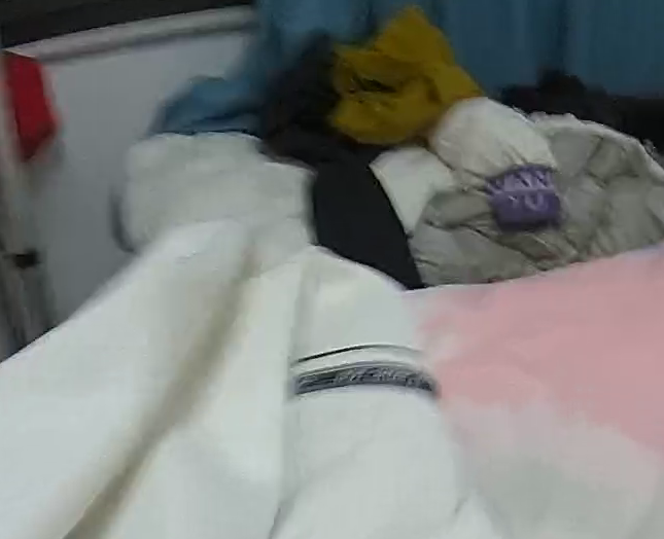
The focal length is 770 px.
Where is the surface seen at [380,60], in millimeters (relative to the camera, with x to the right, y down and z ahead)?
(77, -325, 1168)

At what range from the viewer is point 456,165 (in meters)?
1.057

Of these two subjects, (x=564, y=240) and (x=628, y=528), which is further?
(x=564, y=240)

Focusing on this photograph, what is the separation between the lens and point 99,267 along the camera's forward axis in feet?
5.069

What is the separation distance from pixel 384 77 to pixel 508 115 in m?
0.206

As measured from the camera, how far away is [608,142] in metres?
1.094

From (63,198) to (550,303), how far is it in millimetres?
1257

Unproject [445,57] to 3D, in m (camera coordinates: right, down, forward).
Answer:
(0.174, -0.330, 1.154)

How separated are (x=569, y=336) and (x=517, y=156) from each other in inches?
25.45

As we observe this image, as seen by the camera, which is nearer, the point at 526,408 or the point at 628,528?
the point at 628,528

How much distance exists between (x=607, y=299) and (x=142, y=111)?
1.217 m

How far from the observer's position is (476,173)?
3.424ft

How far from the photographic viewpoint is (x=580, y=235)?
1.039 meters

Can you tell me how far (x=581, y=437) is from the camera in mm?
349

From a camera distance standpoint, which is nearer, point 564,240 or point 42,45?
point 564,240

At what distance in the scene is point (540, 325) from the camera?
0.426 meters

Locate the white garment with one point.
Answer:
(90, 464)

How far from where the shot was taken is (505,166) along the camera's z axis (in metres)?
1.030

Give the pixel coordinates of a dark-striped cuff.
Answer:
[362,376]
